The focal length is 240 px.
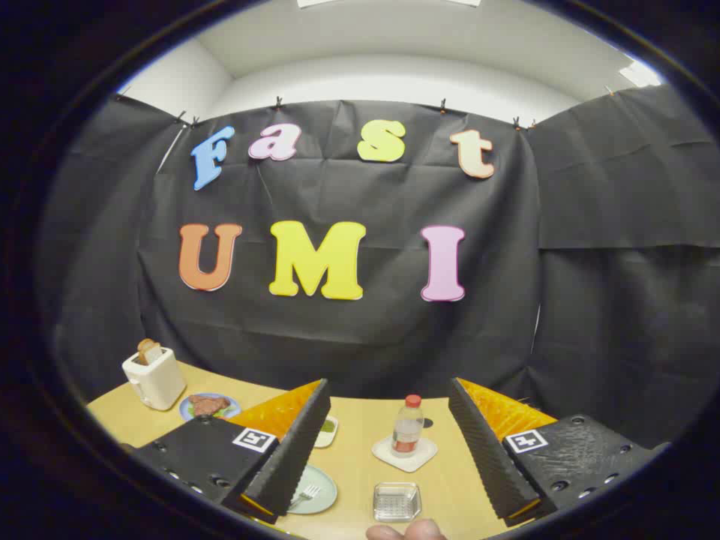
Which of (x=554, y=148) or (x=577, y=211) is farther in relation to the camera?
(x=554, y=148)

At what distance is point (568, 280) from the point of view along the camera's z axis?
61.5 centimetres

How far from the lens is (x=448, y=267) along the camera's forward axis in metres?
0.782

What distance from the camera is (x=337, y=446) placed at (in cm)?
42.4

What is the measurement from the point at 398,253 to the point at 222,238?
2.041 feet

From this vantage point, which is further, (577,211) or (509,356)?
(509,356)

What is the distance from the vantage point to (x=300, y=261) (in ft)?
2.533

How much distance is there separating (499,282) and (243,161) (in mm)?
1091

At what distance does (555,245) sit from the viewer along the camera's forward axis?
26.95 inches

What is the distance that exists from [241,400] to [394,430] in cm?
49.0

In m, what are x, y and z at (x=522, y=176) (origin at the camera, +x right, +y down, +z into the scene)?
(0.668, -0.470, 0.781)

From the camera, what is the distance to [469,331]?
784mm

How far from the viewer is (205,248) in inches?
29.24

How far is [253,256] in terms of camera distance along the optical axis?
2.506 ft

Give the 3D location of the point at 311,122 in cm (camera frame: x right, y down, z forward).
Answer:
(-21.9, -65.7, 76.3)

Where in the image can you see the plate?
[325, 493]

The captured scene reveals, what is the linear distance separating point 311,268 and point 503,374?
862 millimetres
